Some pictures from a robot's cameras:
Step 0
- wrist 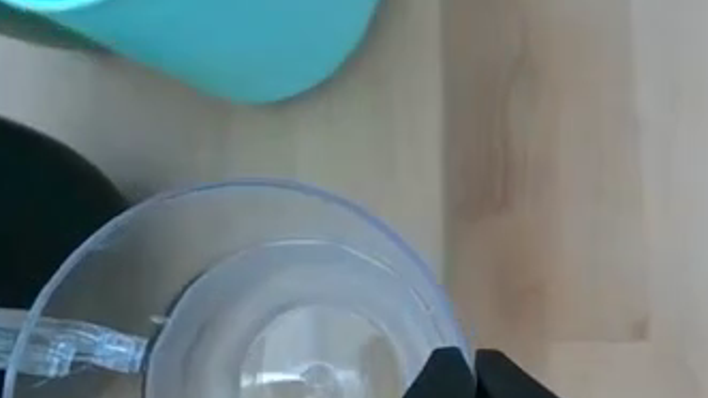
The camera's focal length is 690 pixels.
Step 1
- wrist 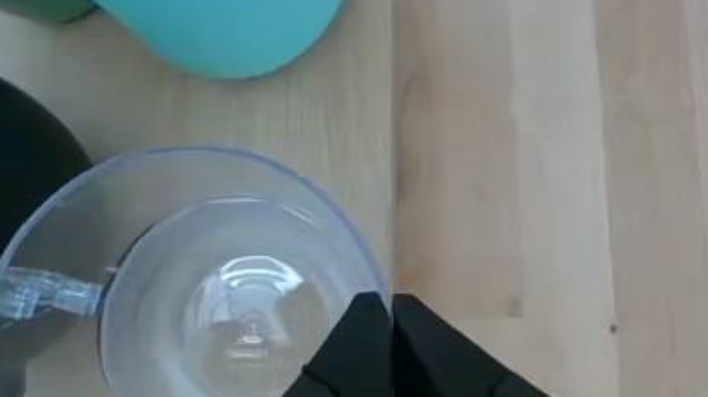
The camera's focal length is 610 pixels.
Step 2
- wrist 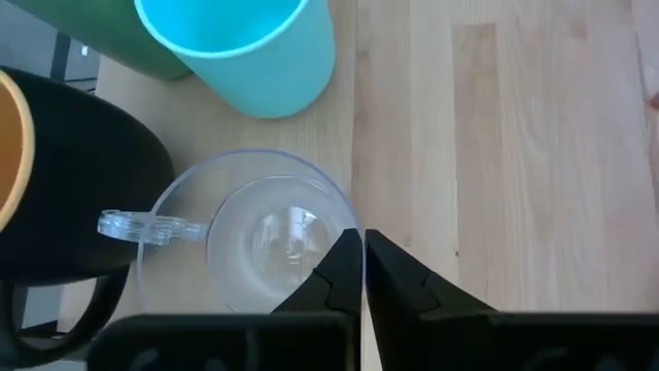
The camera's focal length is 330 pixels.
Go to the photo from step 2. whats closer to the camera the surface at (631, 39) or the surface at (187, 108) The surface at (187, 108).
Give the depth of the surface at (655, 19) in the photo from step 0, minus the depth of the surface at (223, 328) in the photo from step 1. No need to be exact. 180 millimetres.
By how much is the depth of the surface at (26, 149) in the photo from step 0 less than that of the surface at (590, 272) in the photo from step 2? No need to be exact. 108 millimetres.
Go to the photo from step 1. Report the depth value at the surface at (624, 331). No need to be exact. 318 millimetres.
